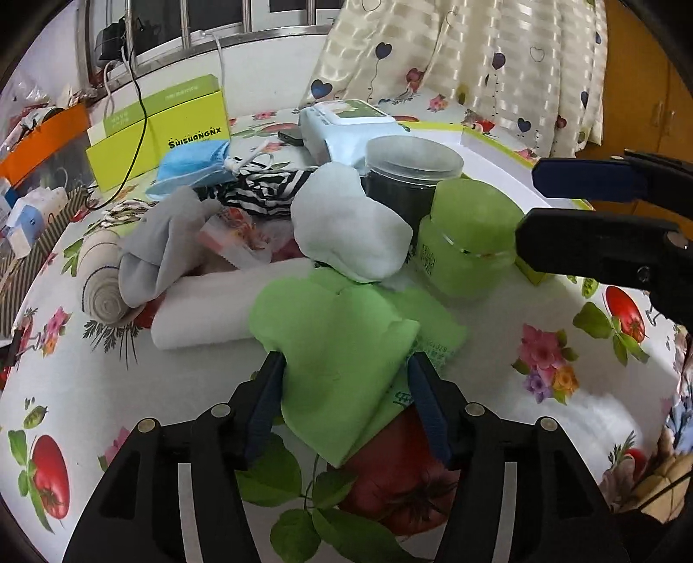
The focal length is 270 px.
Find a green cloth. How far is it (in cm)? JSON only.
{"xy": [347, 351], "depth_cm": 11.7}
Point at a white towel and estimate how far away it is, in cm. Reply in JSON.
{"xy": [203, 309], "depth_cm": 12.6}
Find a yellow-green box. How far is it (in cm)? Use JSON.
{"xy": [200, 118], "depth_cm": 31.6}
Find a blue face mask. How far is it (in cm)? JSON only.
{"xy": [195, 165], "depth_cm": 15.8}
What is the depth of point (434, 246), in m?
0.13
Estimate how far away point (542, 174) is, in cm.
8.7
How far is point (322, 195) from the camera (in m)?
0.14
